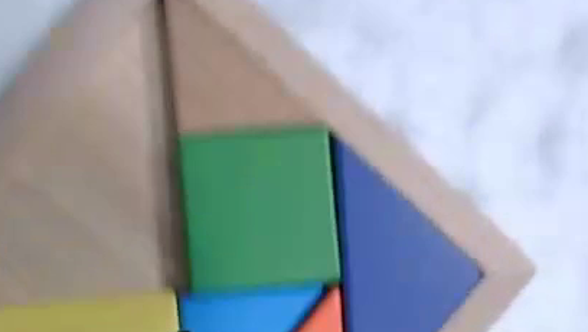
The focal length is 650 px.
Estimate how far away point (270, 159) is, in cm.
14.9
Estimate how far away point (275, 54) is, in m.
0.15
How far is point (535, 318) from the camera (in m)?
0.17
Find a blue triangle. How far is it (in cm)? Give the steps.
Position in the image: (408, 279)
Edge pixels: (343, 282), (481, 273)
Size in pixels = sqrt((481 - 343)^2 + (282 - 273)^2) = 138 px
True size: about 3.4 cm
Distance = focal length * true size / size in pixels = 650 * 3.4 / 138 = 16.0 cm
